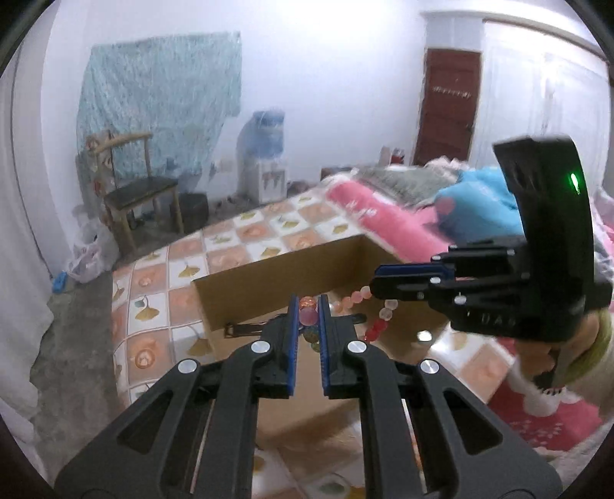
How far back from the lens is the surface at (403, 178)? Around 81.3 cm.
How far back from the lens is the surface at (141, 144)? Around 127.7 cm.
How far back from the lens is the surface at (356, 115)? Around 213.6 cm.
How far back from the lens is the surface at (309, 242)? Around 56.8 cm.
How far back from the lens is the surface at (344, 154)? Around 232.0 cm.
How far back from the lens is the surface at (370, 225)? Around 65.8 cm.
